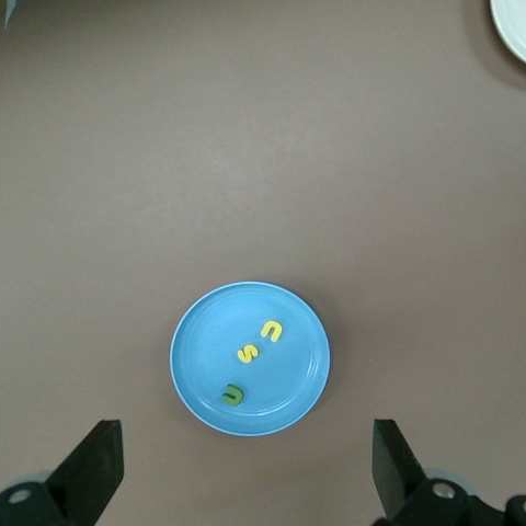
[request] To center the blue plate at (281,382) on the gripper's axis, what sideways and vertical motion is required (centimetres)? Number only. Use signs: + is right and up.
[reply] 1.6, -12.0
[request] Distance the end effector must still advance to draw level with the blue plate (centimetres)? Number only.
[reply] 37.6
